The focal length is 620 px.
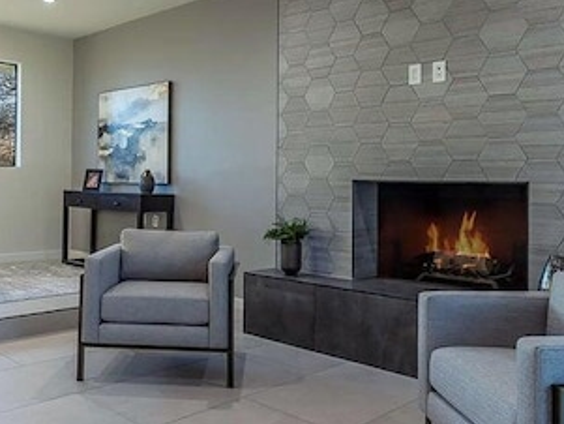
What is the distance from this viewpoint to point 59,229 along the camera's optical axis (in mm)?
7396

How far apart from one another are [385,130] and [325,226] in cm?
81

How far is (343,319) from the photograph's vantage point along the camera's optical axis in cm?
384

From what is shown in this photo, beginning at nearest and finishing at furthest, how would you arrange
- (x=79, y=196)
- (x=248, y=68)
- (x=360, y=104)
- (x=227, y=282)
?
(x=227, y=282), (x=360, y=104), (x=248, y=68), (x=79, y=196)

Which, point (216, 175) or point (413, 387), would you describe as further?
point (216, 175)

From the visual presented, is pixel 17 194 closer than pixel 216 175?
No

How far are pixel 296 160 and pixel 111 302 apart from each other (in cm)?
190

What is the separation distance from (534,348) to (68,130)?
6.78m

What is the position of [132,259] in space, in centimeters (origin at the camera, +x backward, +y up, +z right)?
(-377, -29, -91)

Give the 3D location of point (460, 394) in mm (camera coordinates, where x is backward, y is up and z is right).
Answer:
(-2069, -618, 601)

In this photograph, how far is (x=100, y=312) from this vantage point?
332 cm

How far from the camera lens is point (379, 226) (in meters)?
4.35

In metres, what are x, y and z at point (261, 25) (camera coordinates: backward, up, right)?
(-5.21, 1.53, -0.17)

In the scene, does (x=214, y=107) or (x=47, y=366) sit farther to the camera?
(x=214, y=107)

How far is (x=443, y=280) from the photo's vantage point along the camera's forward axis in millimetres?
4025

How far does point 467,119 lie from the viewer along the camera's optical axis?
3.66 metres

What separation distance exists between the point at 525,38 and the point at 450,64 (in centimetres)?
45

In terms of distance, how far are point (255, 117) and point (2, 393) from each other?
2965 millimetres

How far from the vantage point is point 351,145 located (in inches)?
168

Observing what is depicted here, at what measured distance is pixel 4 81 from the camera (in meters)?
6.95

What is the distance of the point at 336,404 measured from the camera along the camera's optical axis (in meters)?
3.05

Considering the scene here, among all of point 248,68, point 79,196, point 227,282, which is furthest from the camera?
point 79,196

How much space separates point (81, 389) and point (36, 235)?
14.6ft
